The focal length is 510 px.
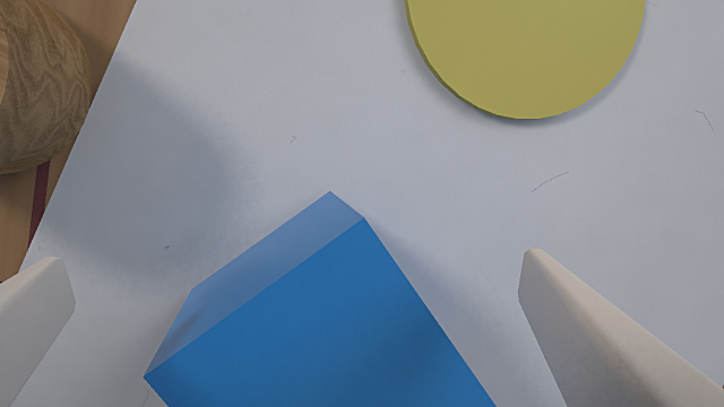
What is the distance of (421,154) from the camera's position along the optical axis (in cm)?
17.8

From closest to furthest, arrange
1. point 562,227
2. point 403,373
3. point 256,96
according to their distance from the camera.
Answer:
point 403,373
point 256,96
point 562,227

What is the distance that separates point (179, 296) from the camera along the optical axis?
16.9 centimetres

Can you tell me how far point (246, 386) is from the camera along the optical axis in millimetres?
109

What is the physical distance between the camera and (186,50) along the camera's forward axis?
161 mm

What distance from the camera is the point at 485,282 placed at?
187mm

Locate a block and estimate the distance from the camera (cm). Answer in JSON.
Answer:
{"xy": [311, 327], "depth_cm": 11.0}

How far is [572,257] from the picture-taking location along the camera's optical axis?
0.631 ft

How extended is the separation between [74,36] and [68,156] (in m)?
0.036

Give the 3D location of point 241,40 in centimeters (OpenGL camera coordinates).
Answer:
(-3.8, 5.2, -16.3)

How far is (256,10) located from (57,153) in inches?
2.98

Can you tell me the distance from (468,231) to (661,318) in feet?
0.293

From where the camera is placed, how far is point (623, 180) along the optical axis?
0.192 meters

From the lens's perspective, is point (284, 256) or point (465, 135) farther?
point (465, 135)

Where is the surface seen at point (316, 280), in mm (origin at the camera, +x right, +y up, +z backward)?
(-10, -17, -109)

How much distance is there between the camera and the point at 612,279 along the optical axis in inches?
7.73

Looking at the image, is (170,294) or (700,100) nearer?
(170,294)

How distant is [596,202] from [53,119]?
18.0 cm
